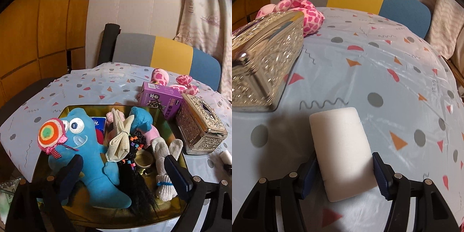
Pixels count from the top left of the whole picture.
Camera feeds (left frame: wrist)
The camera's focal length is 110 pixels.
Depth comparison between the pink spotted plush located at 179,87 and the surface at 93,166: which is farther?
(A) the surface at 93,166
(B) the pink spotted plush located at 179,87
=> B
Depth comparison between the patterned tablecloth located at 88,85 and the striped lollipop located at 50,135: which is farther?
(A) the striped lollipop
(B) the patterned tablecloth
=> B
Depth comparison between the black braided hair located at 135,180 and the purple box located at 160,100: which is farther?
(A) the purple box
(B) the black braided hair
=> A
